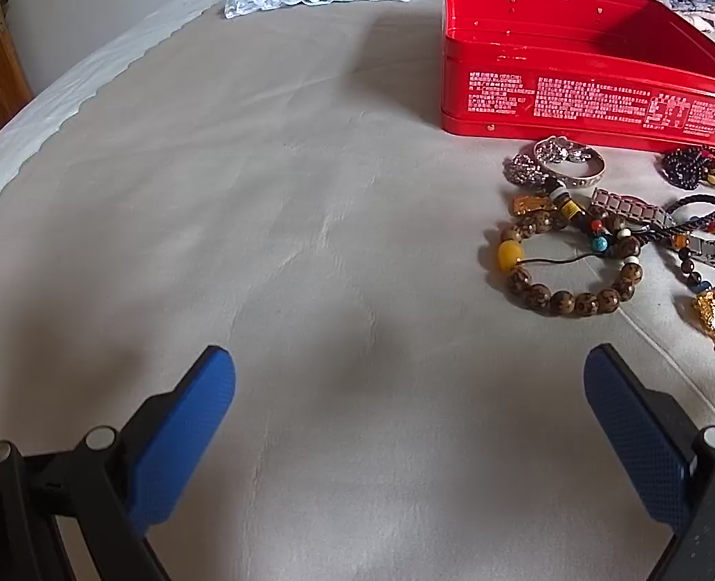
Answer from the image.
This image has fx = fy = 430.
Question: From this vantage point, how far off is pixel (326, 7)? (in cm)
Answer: Roughly 48.5 centimetres.

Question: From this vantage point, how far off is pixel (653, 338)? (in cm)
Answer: Roughly 16.0 centimetres.

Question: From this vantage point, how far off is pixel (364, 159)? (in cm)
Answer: Roughly 25.9 centimetres.

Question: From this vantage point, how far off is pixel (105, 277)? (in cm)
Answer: Roughly 22.2 centimetres.

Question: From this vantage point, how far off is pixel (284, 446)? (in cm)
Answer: Roughly 15.9 centimetres.

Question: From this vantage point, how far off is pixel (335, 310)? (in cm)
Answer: Roughly 19.3 centimetres.

